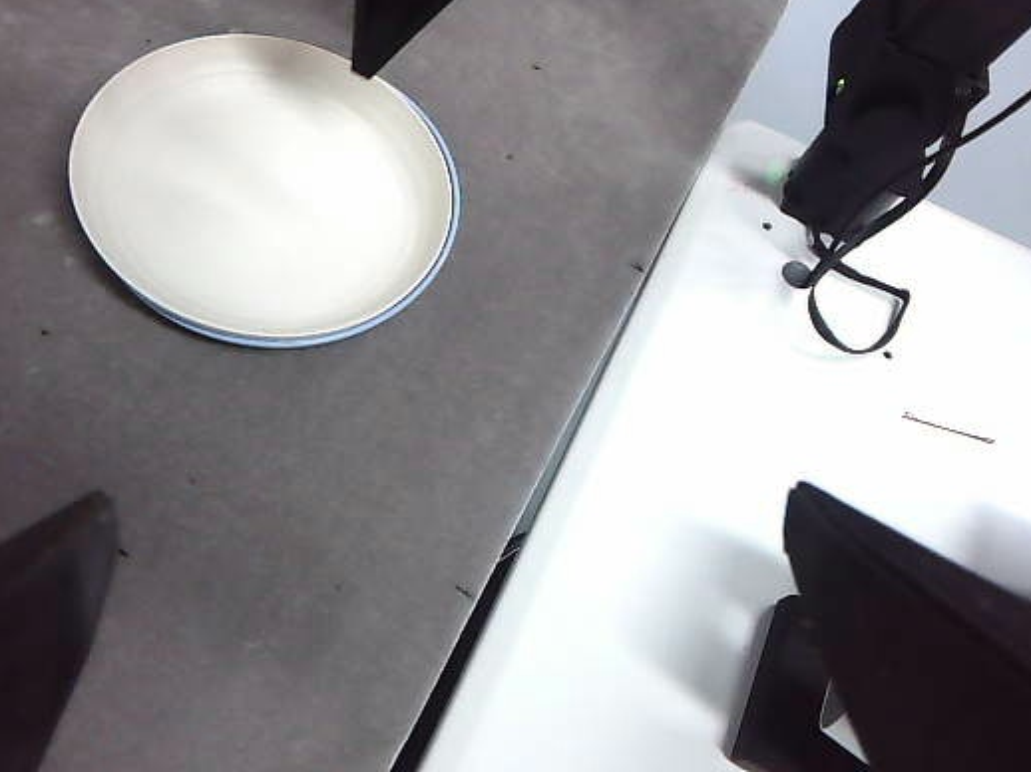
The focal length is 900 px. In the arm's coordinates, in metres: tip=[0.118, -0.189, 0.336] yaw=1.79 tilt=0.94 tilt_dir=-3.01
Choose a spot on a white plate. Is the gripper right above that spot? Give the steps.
White plate: pixel (265, 190)
Where the gripper would land: (375, 767)
Error right in the picture ~ -0.077 m
Error up in the picture ~ 0.292 m
Picture right, in the arm's axes = (cos(yaw), sin(yaw)) = (cos(1.79), sin(1.79)) = (-0.217, 0.976)
Picture up, in the arm's axes = (-sin(yaw), cos(yaw)) = (-0.976, -0.217)
Move = error right * picture right + error up * picture up = -0.077 * (-0.217, 0.976) + 0.292 * (-0.976, -0.217) = (-0.268, -0.139) m
New position = tip + move = (0.118, -0.189) + (-0.268, -0.139) = (-0.150, -0.328) m
Length of the move = sqrt((-0.268)**2 + (-0.139)**2) = 0.302 m
Lined up (within 0.02 m)? 0.302 >= 0.02, so no
